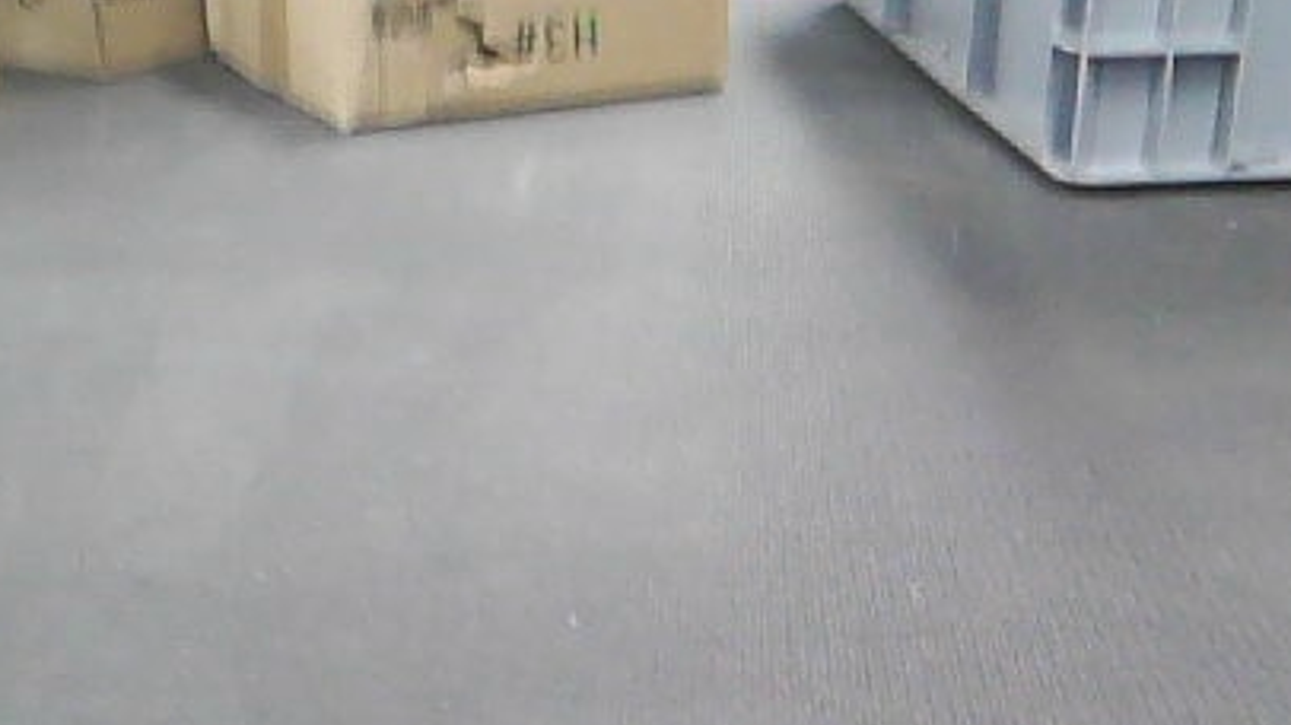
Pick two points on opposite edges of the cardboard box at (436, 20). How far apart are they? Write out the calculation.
Physical size ≈ 32.1 cm
Opposite edges: (211, 20), (726, 20)
Apparent size = 726 − 211 = 515 px
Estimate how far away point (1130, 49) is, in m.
0.745
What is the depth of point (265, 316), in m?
0.615
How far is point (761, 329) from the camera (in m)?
0.617
